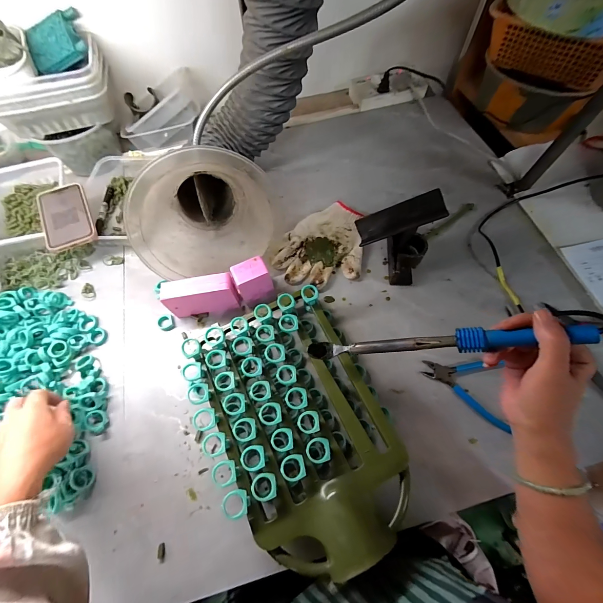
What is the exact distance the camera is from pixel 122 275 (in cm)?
55.2

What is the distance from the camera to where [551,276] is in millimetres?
519

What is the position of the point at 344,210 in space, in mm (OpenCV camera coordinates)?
(82, -173, 563)

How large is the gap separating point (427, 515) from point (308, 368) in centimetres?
23.2

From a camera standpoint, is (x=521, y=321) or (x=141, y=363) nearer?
(x=521, y=321)

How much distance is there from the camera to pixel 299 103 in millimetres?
748

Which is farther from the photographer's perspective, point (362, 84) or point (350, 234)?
point (362, 84)

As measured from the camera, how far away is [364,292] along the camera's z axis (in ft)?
1.687

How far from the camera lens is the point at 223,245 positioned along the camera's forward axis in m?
0.529

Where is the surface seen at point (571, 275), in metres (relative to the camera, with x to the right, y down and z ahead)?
(0.460, -0.044, 0.505)

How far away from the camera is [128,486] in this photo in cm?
39.6

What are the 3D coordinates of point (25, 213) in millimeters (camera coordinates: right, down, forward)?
(-565, -181, 607)

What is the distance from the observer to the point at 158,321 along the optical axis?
495 mm

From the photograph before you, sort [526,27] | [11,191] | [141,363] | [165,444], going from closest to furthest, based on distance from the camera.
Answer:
[165,444] → [141,363] → [526,27] → [11,191]

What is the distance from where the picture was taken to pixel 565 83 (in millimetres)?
629

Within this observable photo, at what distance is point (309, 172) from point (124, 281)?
45.0cm

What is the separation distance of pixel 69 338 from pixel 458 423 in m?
0.605

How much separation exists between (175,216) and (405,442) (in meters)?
0.496

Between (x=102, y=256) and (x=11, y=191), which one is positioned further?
(x=11, y=191)

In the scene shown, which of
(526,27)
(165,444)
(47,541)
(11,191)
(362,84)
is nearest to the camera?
(47,541)

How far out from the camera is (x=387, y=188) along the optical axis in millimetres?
666

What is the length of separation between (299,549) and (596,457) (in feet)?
1.442

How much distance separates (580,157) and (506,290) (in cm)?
42.7
